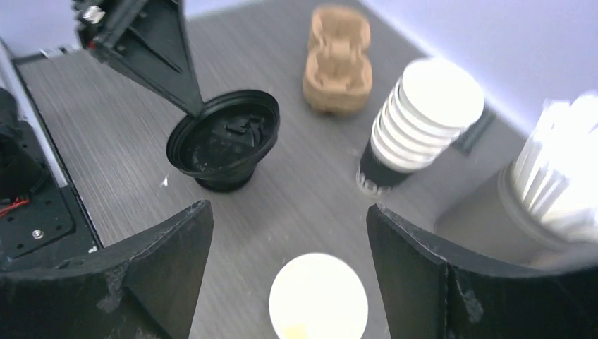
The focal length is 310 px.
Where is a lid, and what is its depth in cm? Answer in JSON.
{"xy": [443, 91], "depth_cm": 31.7}
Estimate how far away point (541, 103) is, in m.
0.57
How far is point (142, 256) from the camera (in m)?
0.08
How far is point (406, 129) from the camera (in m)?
0.33
